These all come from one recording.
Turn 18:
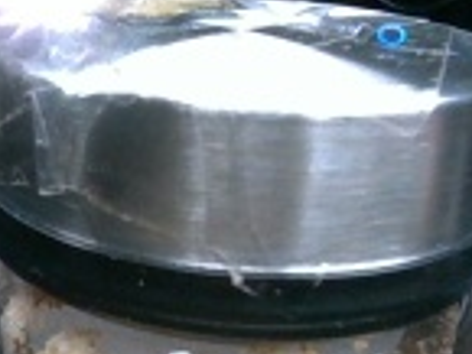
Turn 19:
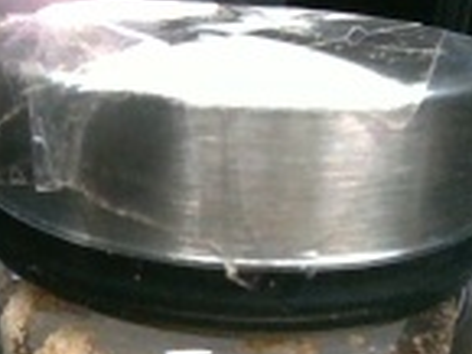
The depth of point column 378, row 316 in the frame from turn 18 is 6.7 cm.
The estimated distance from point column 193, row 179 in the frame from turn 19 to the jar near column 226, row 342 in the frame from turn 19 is 1.7 cm.
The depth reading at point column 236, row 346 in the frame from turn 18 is 6.5 cm.
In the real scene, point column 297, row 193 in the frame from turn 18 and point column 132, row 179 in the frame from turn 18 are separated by 1.4 cm, point to point.
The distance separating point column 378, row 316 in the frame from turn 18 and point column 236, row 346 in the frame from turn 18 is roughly 1.4 cm.
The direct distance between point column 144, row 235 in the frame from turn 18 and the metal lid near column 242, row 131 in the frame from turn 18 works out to 1.2 cm.
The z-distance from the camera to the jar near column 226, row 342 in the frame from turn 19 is 6.7 cm.
